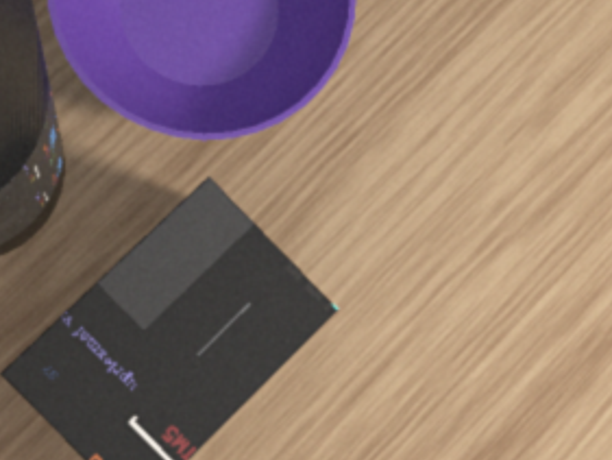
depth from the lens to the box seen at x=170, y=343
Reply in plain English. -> In this image, the depth of the box seen at x=170, y=343 is roughly 20.2 inches.
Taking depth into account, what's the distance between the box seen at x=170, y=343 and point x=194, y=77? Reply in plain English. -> The straight-line distance between the box seen at x=170, y=343 and point x=194, y=77 is 5.7 inches.
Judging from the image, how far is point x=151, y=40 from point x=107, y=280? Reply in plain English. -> The 3D distance between point x=151, y=40 and point x=107, y=280 comes to 5.4 inches.
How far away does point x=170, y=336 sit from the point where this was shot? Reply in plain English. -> From the viewpoint of this photo, point x=170, y=336 is 20.2 inches away.
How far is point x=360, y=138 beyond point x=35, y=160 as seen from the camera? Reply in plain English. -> Seen from the camera, point x=360, y=138 lies further off than point x=35, y=160 by about 6.4 inches.
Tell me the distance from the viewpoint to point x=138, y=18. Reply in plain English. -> Point x=138, y=18 appears at a camera distance of 23.5 inches.
